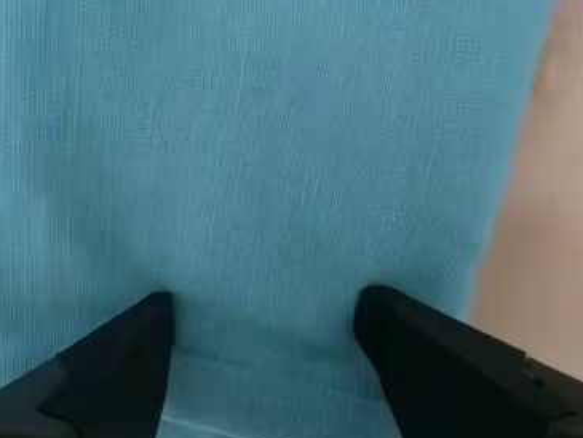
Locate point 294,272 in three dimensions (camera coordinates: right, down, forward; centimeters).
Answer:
(0.0, 1.1, 10.5)

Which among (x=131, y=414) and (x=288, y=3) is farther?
(x=288, y=3)

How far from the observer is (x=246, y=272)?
105mm

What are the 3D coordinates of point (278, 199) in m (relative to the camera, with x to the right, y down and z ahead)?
(-0.003, -0.004, 0.103)

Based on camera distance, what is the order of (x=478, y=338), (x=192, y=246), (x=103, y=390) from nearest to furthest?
(x=103, y=390) → (x=478, y=338) → (x=192, y=246)

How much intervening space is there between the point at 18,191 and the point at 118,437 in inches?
2.26

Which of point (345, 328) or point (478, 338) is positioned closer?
point (478, 338)

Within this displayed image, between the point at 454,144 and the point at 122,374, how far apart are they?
0.230ft

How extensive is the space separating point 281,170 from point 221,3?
0.033 m

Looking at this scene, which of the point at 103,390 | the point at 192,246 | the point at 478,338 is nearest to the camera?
the point at 103,390

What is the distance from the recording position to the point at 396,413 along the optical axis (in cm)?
10.0

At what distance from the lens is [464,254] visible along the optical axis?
10.1 centimetres

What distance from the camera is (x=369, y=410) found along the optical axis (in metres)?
0.109

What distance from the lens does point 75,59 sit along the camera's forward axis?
0.319 feet

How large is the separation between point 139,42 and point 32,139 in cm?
2.9

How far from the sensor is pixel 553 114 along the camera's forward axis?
0.277 ft

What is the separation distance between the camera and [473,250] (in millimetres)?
101

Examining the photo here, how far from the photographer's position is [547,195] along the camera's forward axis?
0.285ft

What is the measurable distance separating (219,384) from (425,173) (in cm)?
6.0

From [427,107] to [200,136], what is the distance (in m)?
0.043

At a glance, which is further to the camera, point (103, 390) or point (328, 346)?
point (328, 346)

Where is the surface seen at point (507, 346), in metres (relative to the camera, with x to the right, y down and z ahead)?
(0.032, 0.019, 0.082)

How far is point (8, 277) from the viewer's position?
0.103 m
